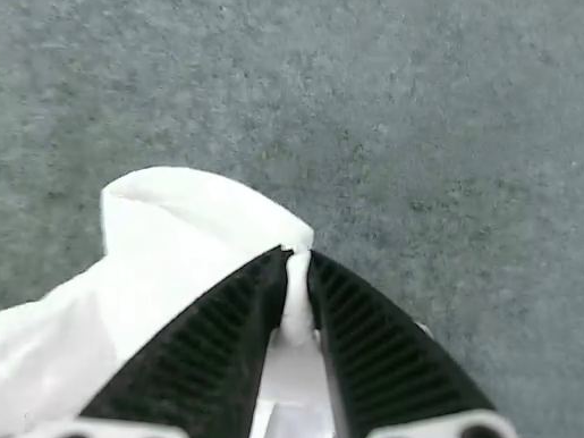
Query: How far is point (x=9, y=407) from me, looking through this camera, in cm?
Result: I'd say 16.2 centimeters.
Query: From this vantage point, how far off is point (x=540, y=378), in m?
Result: Point (x=540, y=378) sits about 0.289 meters away.
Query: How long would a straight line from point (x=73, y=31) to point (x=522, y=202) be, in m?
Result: It comes to 0.283 meters.
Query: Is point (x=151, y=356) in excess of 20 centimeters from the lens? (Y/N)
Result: N.
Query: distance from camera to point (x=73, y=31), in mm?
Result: About 293 millimeters.
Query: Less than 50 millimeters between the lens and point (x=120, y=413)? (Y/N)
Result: N.
